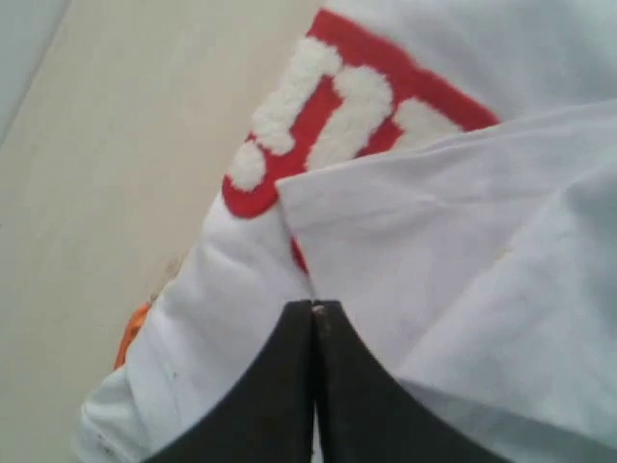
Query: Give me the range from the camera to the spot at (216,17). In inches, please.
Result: 10in
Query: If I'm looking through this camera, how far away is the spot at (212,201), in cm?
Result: 24cm
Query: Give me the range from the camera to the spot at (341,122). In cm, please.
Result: 17cm
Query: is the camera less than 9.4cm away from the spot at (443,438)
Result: Yep
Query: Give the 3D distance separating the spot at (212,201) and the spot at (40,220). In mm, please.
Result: 146mm
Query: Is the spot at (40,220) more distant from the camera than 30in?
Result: Nope
